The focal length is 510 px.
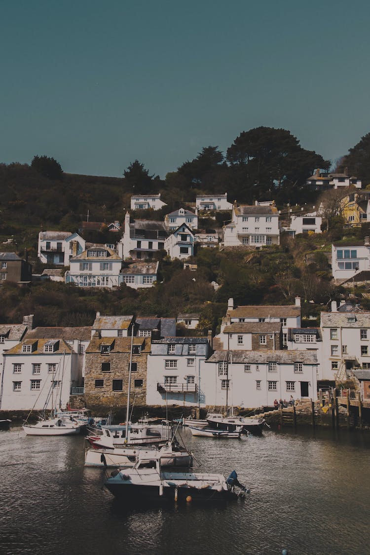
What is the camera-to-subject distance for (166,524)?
24344 mm

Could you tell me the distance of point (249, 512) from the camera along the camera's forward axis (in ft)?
84.3

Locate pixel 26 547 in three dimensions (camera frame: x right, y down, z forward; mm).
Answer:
(-6726, 11479, 21875)

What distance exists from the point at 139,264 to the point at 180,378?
31.3 m

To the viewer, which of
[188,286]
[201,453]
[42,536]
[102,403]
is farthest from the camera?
[188,286]

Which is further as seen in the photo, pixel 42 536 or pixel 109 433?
pixel 109 433

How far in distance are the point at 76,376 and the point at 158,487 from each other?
28.7 metres

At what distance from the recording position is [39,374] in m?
52.6

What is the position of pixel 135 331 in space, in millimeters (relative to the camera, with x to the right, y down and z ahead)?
(-5529, 5996, 57344)

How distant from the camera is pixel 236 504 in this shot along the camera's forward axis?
26.8 metres

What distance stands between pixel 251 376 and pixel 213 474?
2259 centimetres

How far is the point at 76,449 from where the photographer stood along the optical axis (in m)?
38.2

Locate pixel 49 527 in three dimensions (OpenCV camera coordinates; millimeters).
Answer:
(-6279, 11574, 23844)

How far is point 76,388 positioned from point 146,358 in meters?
7.85

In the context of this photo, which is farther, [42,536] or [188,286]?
[188,286]

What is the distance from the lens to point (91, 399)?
51.5 m

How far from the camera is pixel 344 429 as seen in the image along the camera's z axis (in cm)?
4444

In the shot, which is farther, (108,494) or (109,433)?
(109,433)

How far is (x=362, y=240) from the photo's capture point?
76500mm

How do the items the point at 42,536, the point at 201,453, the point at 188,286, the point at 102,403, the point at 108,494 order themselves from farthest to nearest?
the point at 188,286 → the point at 102,403 → the point at 201,453 → the point at 108,494 → the point at 42,536

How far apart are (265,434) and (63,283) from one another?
4259 cm

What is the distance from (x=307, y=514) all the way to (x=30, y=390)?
113ft

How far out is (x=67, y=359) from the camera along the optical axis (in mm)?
52906
